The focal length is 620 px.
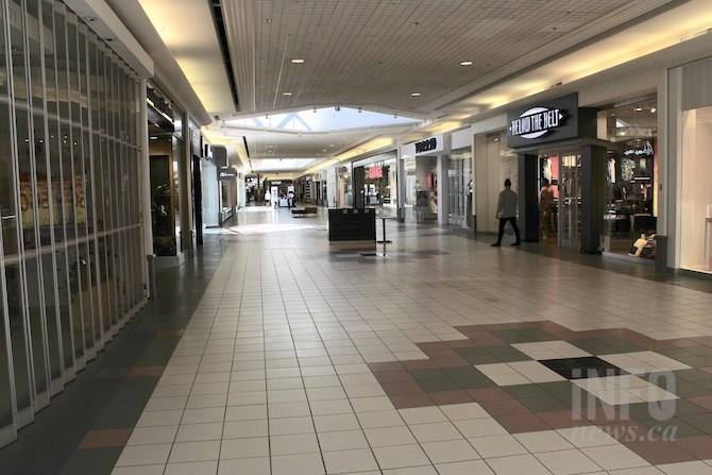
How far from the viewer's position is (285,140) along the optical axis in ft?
85.4

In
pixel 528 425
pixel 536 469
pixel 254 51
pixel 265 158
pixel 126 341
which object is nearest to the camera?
pixel 536 469

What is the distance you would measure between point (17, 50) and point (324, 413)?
110 inches

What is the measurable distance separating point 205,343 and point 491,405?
2.74m

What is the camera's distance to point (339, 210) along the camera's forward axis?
15023 mm

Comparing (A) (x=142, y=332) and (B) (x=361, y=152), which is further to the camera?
(B) (x=361, y=152)

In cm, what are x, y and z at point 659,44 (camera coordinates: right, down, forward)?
(434, -277, 886)

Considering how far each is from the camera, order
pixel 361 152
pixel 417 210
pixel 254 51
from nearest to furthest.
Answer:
pixel 254 51, pixel 417 210, pixel 361 152

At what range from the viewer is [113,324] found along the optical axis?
19.0ft

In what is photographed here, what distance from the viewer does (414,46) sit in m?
9.38

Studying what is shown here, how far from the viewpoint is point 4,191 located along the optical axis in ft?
11.3

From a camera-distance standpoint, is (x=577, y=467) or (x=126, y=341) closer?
(x=577, y=467)

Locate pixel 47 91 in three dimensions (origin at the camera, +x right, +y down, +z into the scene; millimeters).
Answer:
(-2040, -962, 4090)

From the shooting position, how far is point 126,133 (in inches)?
263

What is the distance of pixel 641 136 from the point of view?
10.7 m

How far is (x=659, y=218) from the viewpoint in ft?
31.1

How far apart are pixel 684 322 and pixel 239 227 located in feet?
63.9

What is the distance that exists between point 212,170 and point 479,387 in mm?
22455

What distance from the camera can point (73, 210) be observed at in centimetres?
467

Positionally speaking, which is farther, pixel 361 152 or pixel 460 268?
pixel 361 152

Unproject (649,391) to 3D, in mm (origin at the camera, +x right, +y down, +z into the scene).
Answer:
(1886, 989, 3973)

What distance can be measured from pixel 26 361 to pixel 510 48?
8.29 m

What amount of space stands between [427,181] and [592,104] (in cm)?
1246
